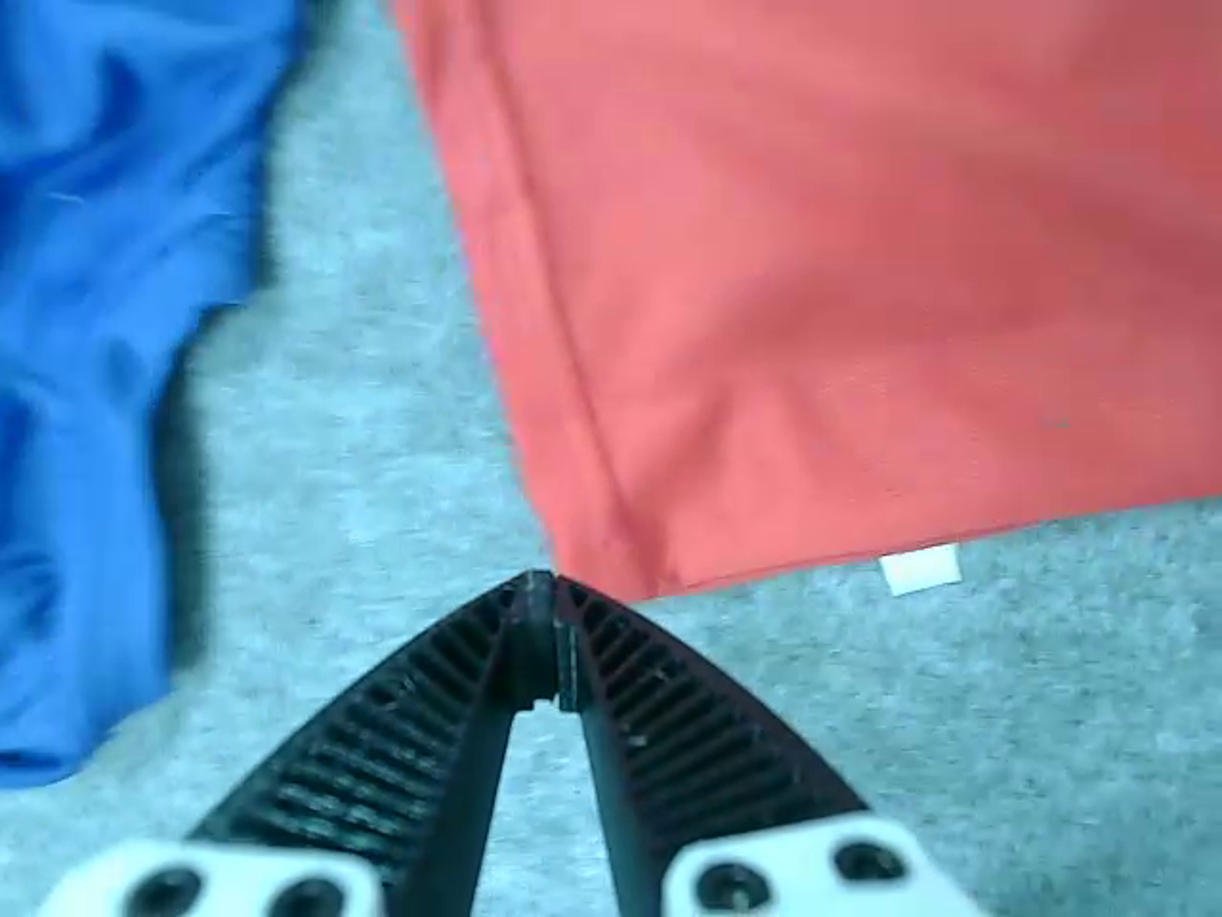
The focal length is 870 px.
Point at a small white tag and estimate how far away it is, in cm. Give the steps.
Location: (927, 568)
Edges: (887, 576), (956, 562)
Size in pixels = √((956 − 887)² + (576 − 562)²) = 70 px
Actual size ≈ 1.5 cm
Depth = focal length × actual size / size in pixels = 870 × 1.5 / 70 = 18.6 cm
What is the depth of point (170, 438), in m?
0.204
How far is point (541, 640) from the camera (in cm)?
11.9
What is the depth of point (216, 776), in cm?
22.6
